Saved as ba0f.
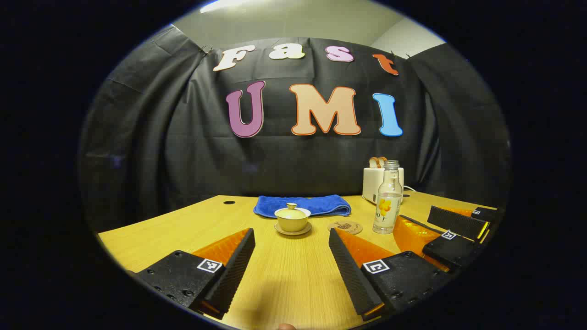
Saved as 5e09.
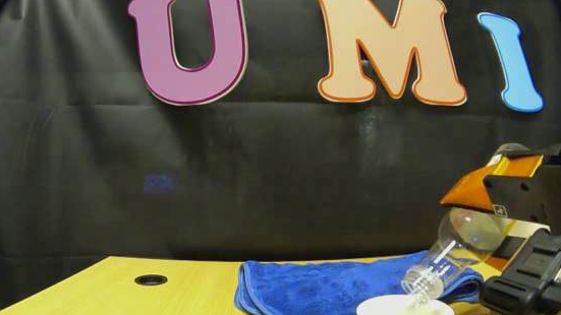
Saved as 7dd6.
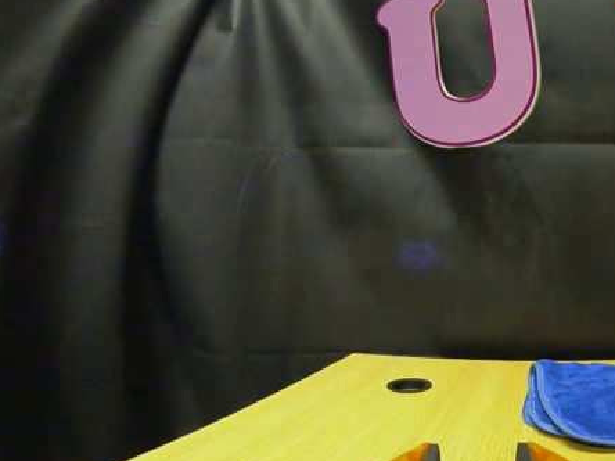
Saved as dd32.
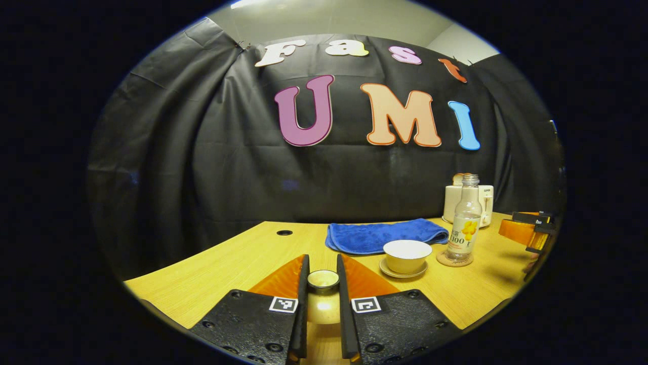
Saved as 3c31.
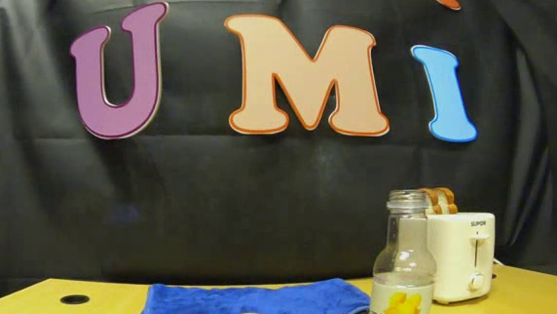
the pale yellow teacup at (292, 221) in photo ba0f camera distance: 29.3 centimeters
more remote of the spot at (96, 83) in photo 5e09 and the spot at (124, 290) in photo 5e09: the spot at (96, 83) in photo 5e09
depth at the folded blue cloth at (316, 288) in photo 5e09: 37.4 centimeters
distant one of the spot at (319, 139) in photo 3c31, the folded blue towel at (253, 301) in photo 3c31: the spot at (319, 139) in photo 3c31
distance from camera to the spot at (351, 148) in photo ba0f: 66.1 centimeters
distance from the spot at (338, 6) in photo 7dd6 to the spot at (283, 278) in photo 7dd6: 52.7 centimeters
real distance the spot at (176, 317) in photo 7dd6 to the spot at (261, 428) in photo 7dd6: 30.1 centimeters
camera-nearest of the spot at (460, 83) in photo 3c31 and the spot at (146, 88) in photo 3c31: the spot at (146, 88) in photo 3c31
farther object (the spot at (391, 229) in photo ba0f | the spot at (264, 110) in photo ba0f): the spot at (264, 110) in photo ba0f
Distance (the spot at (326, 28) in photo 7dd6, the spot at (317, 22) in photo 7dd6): 2.5 centimeters
